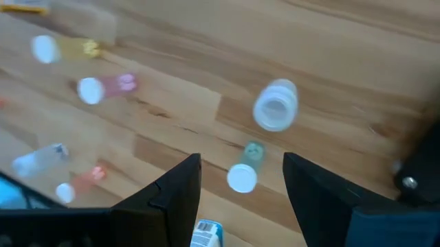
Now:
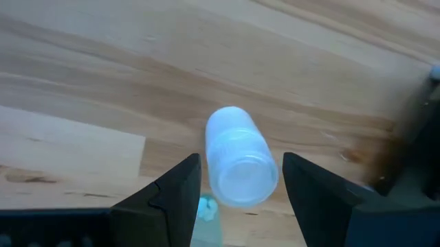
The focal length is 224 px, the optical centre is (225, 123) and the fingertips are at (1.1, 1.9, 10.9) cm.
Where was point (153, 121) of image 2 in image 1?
[228, 85]
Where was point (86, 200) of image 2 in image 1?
[183, 133]
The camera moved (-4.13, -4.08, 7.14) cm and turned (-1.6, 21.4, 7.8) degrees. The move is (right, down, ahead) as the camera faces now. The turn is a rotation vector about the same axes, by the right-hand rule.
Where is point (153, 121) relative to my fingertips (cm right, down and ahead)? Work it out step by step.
Match in image 1: (228, 85)
Lens distortion: small
Corrected for the turn = (228, 85) rotated by (1.6, -21.4, -7.8) degrees = (134, 81)
Shift in y = 81 − 121 = -40 px
Pixels from centre = 81 − 123 = -42 px
Depth = (focal length × move down − pixels from centre × move ahead) ÷ shift = (224 × (-4.08) − (-42) × 7.14) ÷ (-40) = (-913.92 − (-299.88)) ÷ (-40) = -614.04 ÷ (-40) = 15.4 cm
Right of the camera = (x − centre x) × depth ÷ focal length = (153 − 225) × 15.4 ÷ 224 = -5.0 cm
Down from the camera = (y − centre y) × depth ÷ focal length = (121 − 123) × 15.4 ÷ 224 = -0.1 cm
From the fingertips = (right, down, depth) − fingertips = (-5.0, -0.1, 15.4) − (1.1, 1.9, 10.9) = (-6.1, -2.0, 4.5) cm
Between the fingers? no
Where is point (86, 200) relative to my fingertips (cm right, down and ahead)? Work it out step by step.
Match in image 1: (183, 133)
Lens distortion: small
Corrected for the turn = (183, 133) rotated by (1.6, -21.4, -7.8) degrees = (87, 141)
Shift in y = 141 − 200 = -59 px
Pixels from centre = 141 − 123 = 18 px
Depth = (focal length × move down − pixels from centre × move ahead) ÷ shift = (224 × (-4.08) − 18 × 7.14) ÷ (-59) = (-913.92 − 128.52) ÷ (-59) = -1042.44 ÷ (-59) = 17.7 cm
Right of the camera ≈ -11.2 cm
Down from the camera ≈ 6.1 cm
From the fingertips = (right, down, depth) − fingertips = (-11.2, 6.1, 17.7) − (1.1, 1.9, 10.9) = (-12.3, 4.2, 6.8) cm
Between the fingers? no
